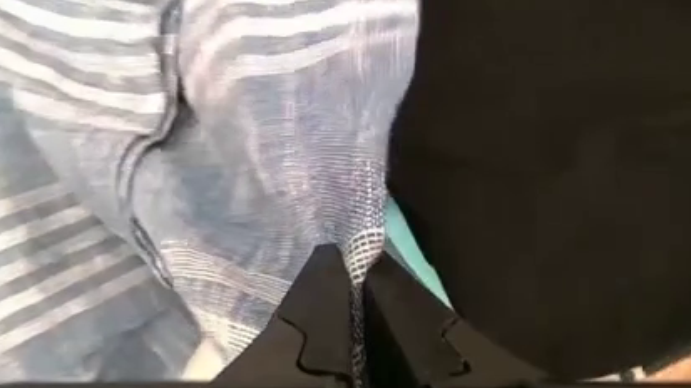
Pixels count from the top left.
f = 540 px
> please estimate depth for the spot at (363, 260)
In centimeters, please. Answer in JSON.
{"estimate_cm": 9.5}
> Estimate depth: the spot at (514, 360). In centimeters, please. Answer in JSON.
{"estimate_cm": 6.6}
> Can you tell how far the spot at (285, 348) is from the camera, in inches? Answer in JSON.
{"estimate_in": 2.6}
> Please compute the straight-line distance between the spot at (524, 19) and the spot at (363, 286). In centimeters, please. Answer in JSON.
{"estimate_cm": 22.8}
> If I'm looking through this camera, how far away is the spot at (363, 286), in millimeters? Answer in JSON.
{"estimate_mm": 87}
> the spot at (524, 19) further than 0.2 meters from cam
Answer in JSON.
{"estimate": true}
